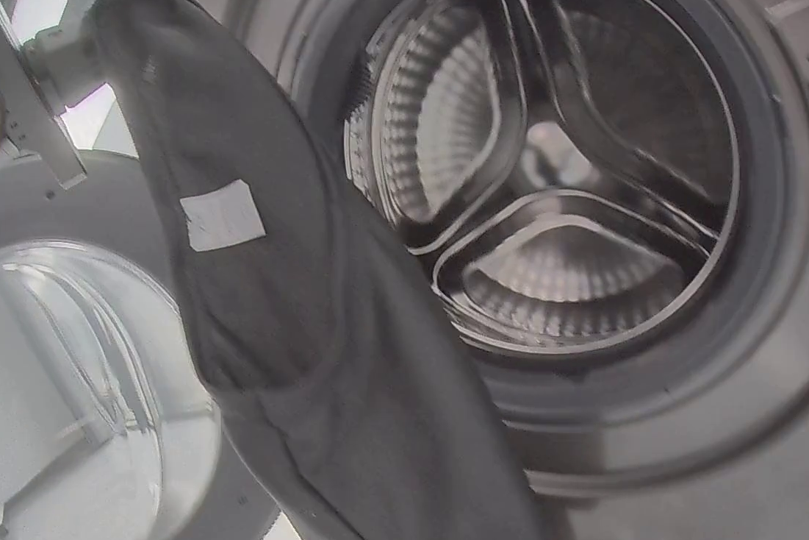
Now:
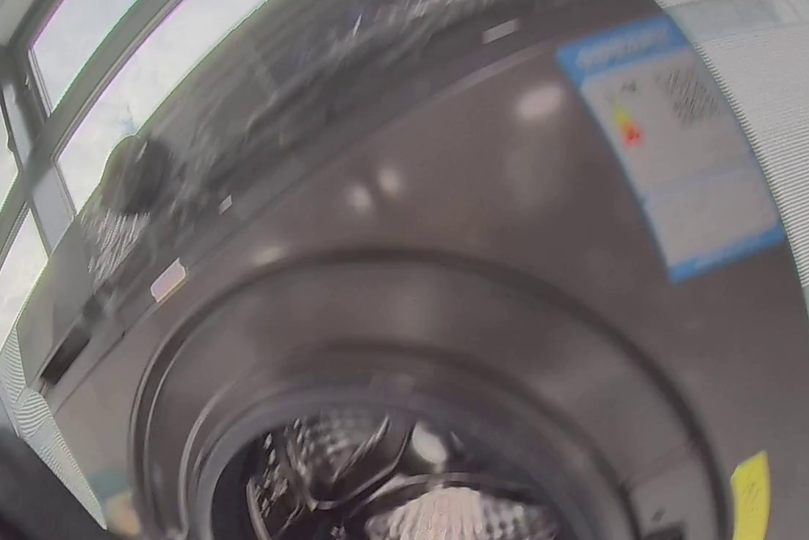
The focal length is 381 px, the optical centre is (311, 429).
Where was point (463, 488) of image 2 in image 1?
[573, 216]
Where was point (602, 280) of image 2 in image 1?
out of view
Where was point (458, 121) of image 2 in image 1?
out of view
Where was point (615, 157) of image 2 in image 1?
out of view
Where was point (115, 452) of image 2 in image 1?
hidden
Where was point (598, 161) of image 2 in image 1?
out of view
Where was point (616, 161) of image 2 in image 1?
out of view
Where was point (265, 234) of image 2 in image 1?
out of view
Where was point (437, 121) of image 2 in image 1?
out of view
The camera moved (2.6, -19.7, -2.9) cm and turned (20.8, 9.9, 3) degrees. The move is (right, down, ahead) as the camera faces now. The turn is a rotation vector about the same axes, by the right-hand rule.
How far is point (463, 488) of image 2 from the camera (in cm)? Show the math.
In image 1: (573, 216)
Lens distortion: too large to triangulate
Depth ≈ 51.2 cm
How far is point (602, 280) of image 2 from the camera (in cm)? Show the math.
In image 1: out of view, so can't triangulate
Depth ≈ 13.3 cm
